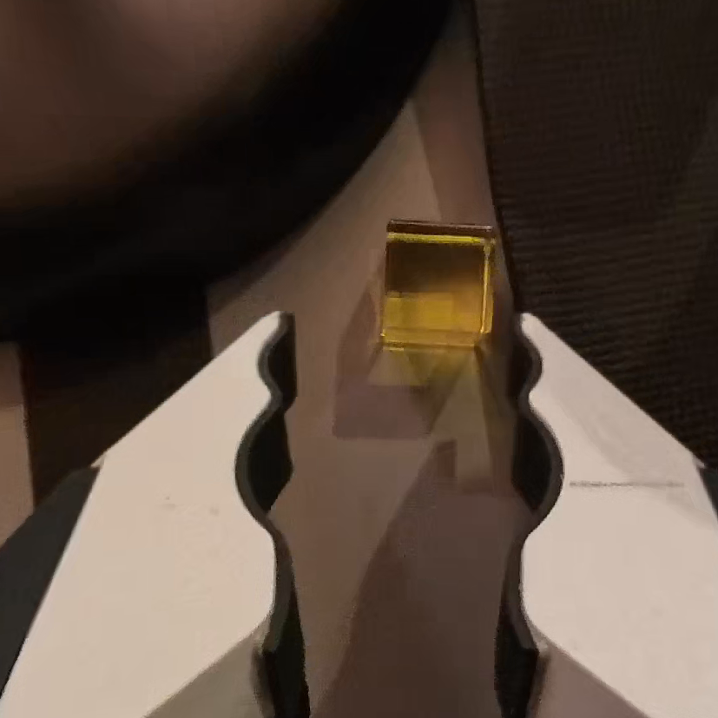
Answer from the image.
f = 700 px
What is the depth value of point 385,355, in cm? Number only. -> 17.8
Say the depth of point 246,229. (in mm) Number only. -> 170
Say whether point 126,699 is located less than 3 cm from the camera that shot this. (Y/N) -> N
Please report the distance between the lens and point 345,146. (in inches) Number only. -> 6.8
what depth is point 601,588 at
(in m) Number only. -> 0.074
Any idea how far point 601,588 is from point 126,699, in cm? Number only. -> 4.9
